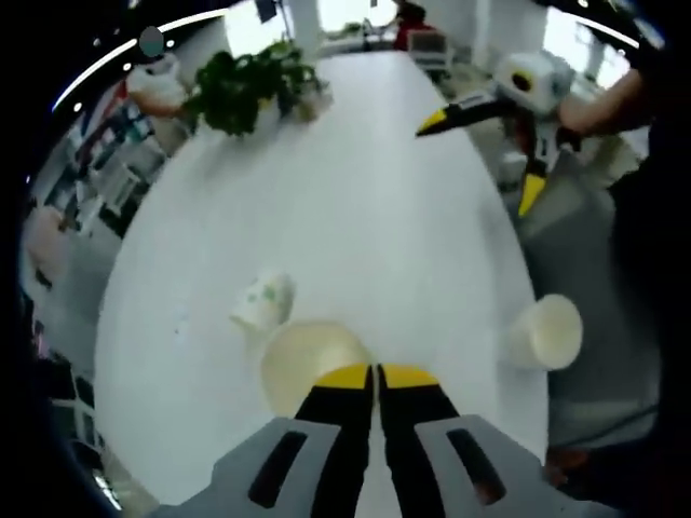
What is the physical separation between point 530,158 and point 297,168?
0.447m

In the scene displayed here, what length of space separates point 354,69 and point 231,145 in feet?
2.572

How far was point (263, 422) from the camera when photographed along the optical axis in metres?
0.236

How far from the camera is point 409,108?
56.5cm

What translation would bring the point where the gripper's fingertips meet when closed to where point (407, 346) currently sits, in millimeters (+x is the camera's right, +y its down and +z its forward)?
(51, 52, 150)

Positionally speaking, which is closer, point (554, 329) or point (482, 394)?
point (554, 329)

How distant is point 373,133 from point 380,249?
343 mm

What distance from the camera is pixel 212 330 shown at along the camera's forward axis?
304 millimetres

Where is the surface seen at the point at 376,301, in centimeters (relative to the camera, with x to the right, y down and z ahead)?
(1.0, 4.8, 30.6)

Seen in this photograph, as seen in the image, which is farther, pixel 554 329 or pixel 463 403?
pixel 463 403

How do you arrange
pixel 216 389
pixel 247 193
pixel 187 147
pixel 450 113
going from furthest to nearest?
1. pixel 187 147
2. pixel 247 193
3. pixel 216 389
4. pixel 450 113

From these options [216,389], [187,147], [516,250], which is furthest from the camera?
[187,147]

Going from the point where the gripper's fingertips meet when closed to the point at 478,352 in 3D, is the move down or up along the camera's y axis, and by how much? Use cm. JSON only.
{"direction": "down", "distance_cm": 6.2}

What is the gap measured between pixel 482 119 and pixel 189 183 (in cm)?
78.1

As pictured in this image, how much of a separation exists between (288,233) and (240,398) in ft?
0.920

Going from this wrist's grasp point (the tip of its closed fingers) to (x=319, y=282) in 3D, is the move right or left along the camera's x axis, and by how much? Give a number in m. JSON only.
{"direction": "left", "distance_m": 0.070}

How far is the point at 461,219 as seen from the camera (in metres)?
0.355

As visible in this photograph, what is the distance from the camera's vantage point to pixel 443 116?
0.740 feet

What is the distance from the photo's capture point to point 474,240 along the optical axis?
335mm

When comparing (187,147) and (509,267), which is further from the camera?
(187,147)

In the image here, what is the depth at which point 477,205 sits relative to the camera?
1.203ft

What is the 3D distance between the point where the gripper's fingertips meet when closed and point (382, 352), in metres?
0.162

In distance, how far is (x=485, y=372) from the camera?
0.801 ft

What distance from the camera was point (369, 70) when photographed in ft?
2.760

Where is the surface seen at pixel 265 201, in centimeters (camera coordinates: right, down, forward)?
(-21.3, -13.1, 42.4)

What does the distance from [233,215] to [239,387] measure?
0.340 metres

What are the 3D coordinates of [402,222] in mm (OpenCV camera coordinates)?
(53, -68, 362)
